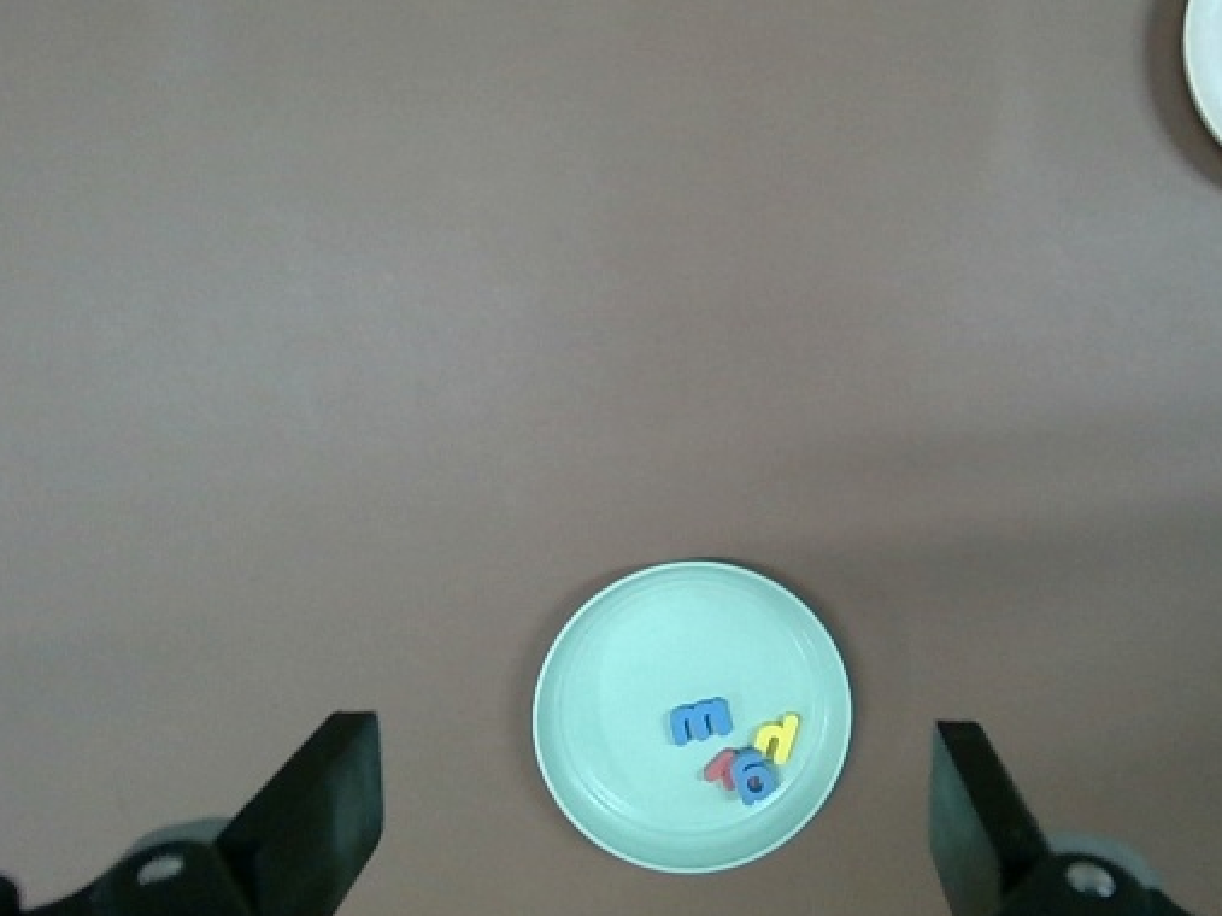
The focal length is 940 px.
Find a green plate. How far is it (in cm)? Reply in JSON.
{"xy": [673, 635], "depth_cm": 60.3}
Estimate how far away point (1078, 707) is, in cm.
63.1
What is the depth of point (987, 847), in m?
0.117
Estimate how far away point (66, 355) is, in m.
0.569
